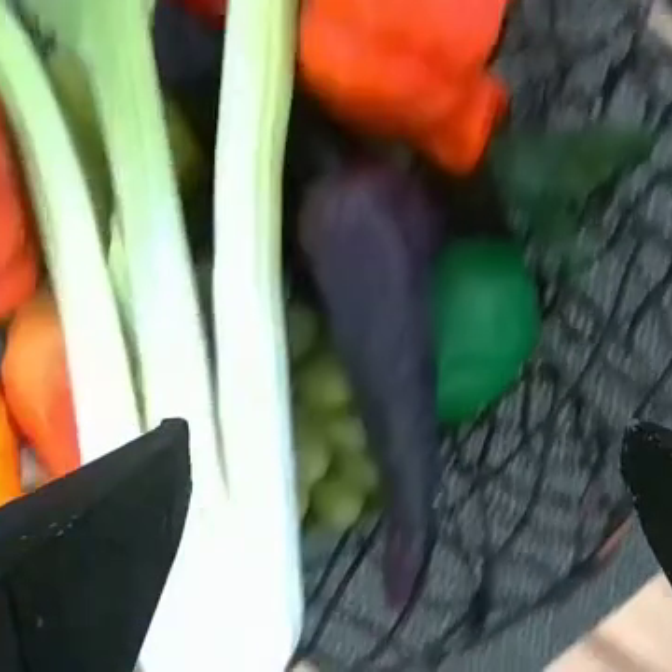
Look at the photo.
**How far does the dark aubergine located at 391,297 sit from the gripper fingertips? Measure in meters.**
Approx. 0.083 m

